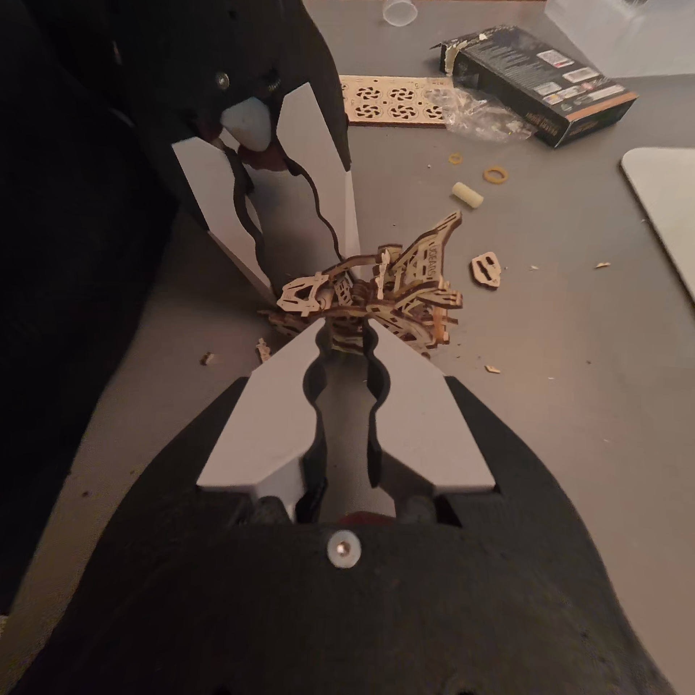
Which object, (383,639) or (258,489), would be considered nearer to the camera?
(383,639)

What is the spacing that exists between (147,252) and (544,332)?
10.97 inches

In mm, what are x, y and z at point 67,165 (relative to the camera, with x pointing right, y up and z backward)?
(-129, 84, -135)

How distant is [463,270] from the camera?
8.61 inches

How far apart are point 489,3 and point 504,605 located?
0.688m

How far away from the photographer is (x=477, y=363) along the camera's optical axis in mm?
187

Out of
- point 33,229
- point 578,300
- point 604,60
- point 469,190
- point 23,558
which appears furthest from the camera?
point 604,60

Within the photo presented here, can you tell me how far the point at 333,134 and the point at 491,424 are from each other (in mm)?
152

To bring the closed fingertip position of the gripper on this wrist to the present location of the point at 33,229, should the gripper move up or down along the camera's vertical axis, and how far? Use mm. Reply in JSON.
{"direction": "up", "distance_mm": 35}

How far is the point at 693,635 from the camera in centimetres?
13.1

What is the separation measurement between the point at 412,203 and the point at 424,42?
30.1 centimetres

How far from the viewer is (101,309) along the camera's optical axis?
169mm

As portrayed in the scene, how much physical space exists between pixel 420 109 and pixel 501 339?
26.9 cm

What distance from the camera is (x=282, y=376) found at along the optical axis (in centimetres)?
9.3

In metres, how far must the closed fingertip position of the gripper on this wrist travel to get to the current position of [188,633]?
0.127

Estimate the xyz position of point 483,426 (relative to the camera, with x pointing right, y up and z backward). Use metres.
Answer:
(0.036, -0.021, -0.077)

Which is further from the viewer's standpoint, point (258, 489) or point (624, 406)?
point (624, 406)

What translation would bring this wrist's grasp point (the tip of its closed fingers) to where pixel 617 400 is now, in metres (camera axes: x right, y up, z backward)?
(0.163, -0.047, -0.024)

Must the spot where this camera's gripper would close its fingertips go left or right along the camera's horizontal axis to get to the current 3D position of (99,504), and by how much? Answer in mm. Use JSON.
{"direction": "left", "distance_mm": 129}

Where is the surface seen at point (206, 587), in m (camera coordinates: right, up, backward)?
(-0.022, -0.037, -0.045)

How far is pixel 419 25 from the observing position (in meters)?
0.395

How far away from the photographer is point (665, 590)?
137 mm

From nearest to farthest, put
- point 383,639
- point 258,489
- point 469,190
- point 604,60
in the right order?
point 383,639 < point 258,489 < point 469,190 < point 604,60

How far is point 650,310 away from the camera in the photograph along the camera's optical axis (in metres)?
0.204

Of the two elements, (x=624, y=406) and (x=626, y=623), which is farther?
(x=624, y=406)

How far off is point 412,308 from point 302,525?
116mm

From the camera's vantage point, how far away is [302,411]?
0.081 meters
